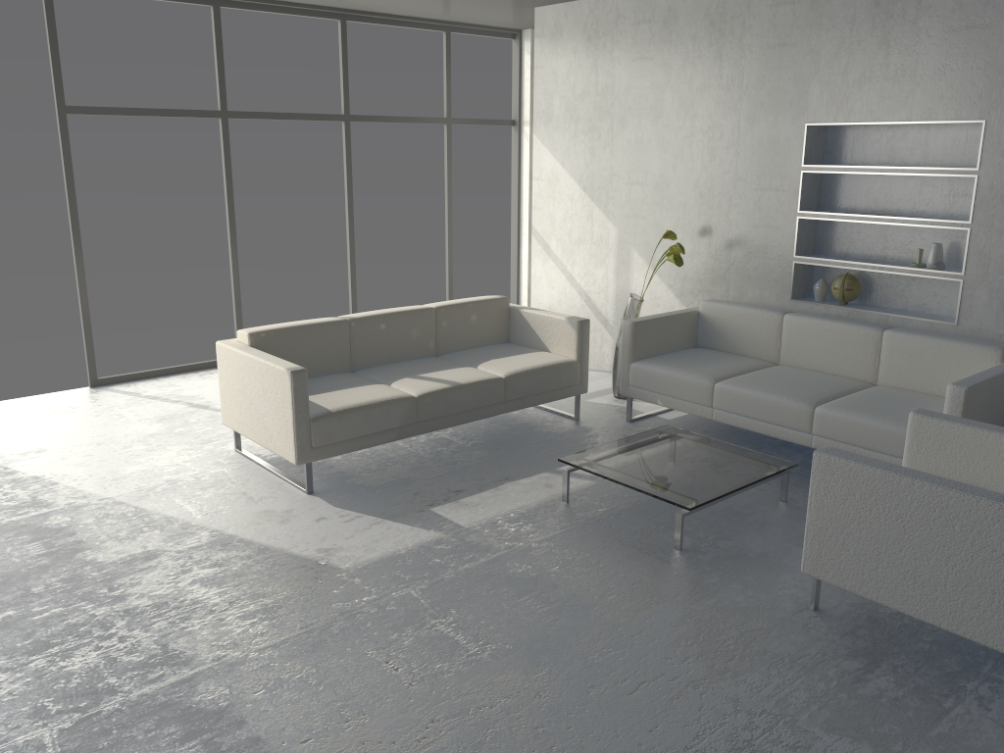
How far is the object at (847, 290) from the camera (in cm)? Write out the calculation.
Opposite edges: (833, 296), (858, 279)
Real size ≈ 17.0 cm
Size in pixels = √((858 - 833)² + (296 - 279)²) = 30 px
Focal length ≈ 870 px
Depth = focal length × real size / size in pixels = 870 × 17.0 / 30 = 493.0 cm
